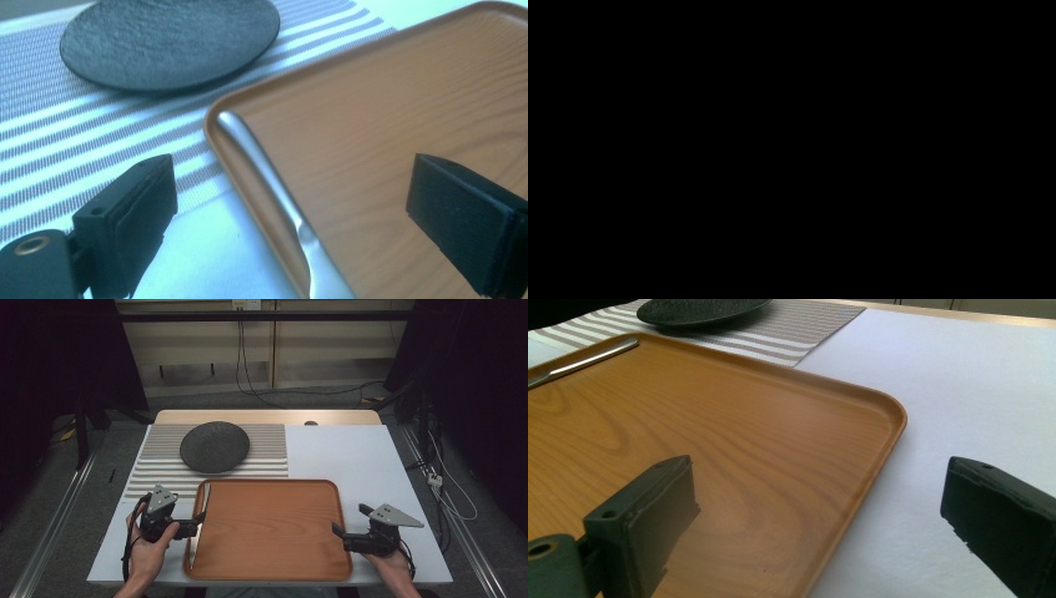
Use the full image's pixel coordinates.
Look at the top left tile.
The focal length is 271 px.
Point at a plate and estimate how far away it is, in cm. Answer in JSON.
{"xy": [168, 38], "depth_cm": 27.3}
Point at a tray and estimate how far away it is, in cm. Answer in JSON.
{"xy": [372, 112], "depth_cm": 21.7}
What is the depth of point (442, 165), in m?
0.081
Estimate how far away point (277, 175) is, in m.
0.179
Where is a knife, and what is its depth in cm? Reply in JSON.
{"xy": [262, 168], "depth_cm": 18.1}
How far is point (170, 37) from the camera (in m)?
0.274
